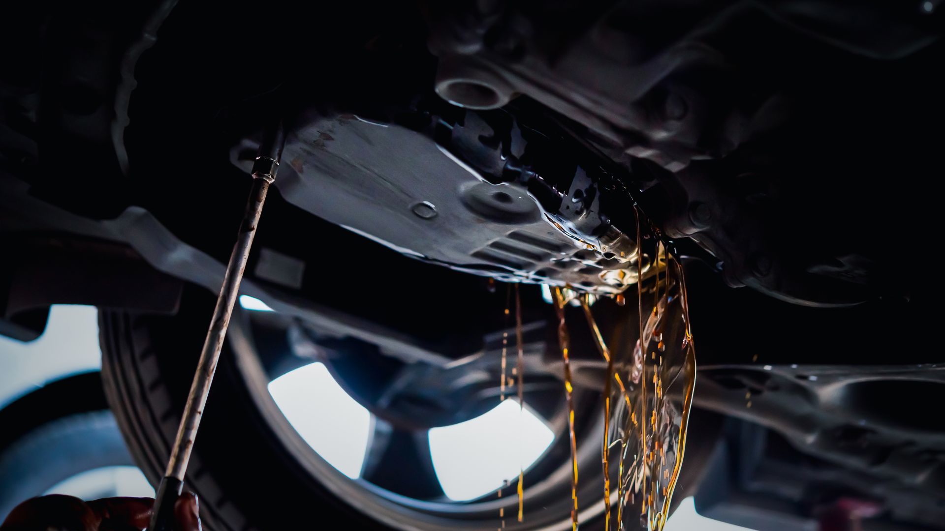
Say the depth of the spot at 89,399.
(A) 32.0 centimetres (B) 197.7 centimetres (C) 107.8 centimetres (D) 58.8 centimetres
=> (C) 107.8 centimetres
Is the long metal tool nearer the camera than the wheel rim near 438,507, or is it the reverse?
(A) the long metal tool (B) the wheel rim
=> (A) the long metal tool
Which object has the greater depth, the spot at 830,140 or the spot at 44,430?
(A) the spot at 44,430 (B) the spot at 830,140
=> (A) the spot at 44,430
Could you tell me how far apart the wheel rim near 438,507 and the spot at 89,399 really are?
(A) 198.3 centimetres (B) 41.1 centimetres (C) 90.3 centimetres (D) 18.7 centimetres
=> (B) 41.1 centimetres
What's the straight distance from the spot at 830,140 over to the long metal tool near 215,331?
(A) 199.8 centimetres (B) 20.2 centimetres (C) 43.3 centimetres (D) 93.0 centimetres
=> (C) 43.3 centimetres
